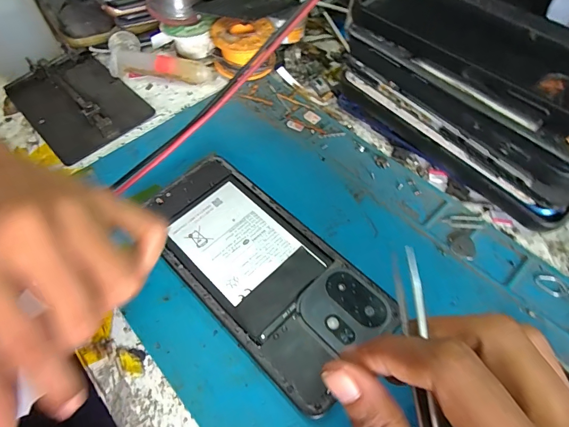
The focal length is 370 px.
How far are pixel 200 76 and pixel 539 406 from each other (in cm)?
30.1

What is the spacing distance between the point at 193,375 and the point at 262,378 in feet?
0.12

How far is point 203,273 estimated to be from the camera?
20.8cm

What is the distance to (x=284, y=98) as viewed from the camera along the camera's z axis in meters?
0.30

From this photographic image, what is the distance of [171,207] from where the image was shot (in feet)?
0.77

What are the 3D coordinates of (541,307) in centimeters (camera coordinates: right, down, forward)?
(14.1, 5.1, 20.5)

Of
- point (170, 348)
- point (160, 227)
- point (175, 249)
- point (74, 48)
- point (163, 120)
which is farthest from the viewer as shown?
point (74, 48)

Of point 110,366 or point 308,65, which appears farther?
point 308,65

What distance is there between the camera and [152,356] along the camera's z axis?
0.19 meters

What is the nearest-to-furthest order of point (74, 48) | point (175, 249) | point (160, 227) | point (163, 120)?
point (160, 227) < point (175, 249) < point (163, 120) < point (74, 48)

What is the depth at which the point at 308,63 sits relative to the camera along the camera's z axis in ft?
1.05

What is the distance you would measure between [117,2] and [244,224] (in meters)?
0.25

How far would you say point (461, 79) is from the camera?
0.21 meters

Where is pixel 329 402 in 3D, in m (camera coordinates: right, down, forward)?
(0.021, 0.089, 0.174)

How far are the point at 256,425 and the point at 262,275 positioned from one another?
0.07 m

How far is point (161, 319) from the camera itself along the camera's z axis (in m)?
0.20

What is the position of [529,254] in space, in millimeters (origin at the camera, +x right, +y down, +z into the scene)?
(148, 24, 224)

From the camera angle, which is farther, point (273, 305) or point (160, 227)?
point (273, 305)

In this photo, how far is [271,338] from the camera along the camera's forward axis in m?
0.19

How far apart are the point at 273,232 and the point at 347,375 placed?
0.365ft

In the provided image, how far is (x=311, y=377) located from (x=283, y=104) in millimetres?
204

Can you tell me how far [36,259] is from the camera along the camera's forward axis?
138mm

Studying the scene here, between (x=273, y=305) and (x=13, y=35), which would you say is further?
(x=13, y=35)
